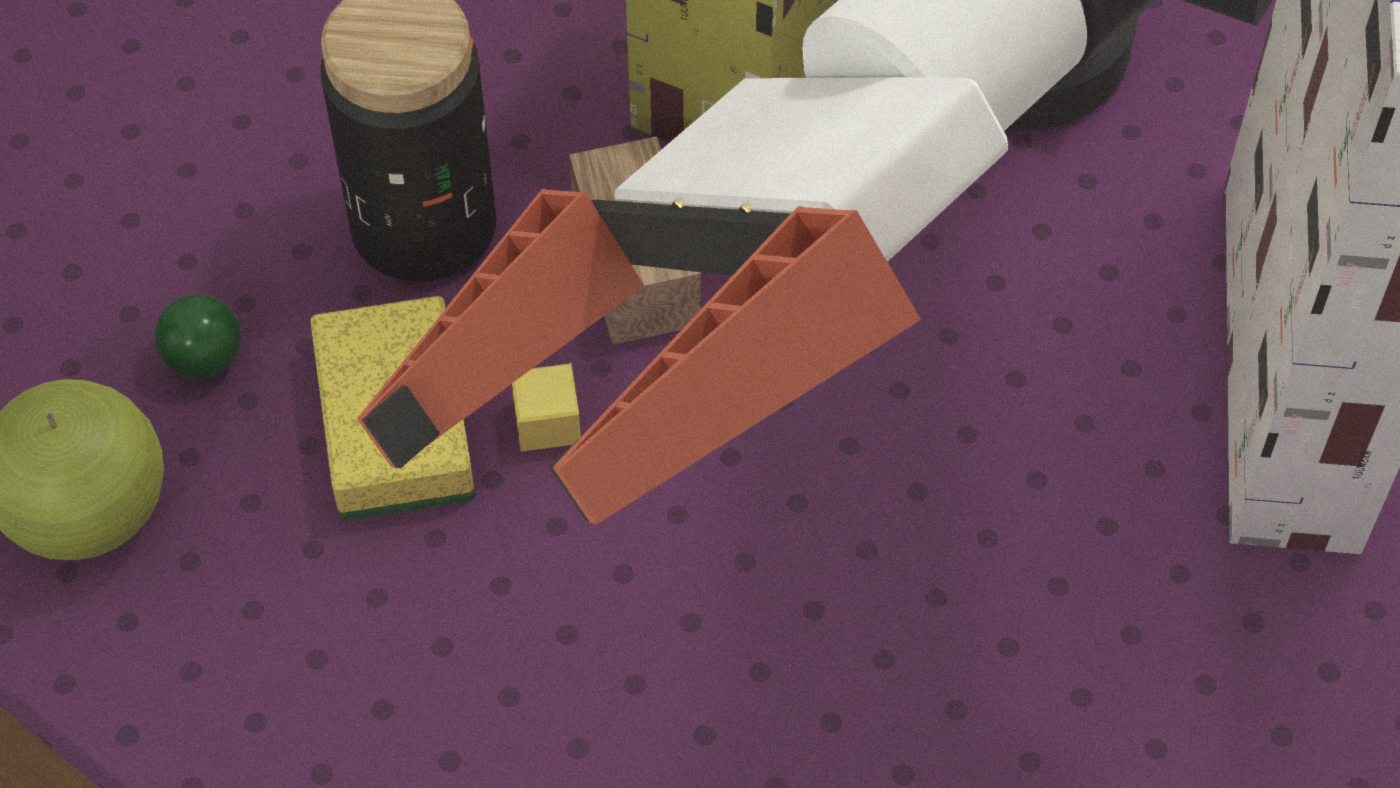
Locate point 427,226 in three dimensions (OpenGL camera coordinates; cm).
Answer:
(-11.5, 7.1, -111.8)

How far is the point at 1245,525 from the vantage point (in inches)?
42.30

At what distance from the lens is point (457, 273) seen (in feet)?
3.808

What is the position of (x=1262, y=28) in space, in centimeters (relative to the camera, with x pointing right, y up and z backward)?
(26.3, 17.1, -123.5)

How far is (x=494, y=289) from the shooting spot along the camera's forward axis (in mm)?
745

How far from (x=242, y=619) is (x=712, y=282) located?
253mm

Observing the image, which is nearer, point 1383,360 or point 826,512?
point 1383,360

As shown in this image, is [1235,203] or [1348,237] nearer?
[1348,237]

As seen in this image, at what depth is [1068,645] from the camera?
3.490 feet

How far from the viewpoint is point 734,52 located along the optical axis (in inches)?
44.21

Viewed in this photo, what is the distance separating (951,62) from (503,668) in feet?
1.378

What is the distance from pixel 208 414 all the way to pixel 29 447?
10.2 cm

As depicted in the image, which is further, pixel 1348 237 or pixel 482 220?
pixel 482 220

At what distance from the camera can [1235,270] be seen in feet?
3.721

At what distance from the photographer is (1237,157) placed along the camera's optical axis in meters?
1.156

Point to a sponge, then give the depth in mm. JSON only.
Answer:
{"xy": [347, 388], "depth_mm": 1095}

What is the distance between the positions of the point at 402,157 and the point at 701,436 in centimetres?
46.0

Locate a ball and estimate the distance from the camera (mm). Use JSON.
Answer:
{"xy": [197, 336], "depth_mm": 1103}

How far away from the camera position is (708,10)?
1.108m
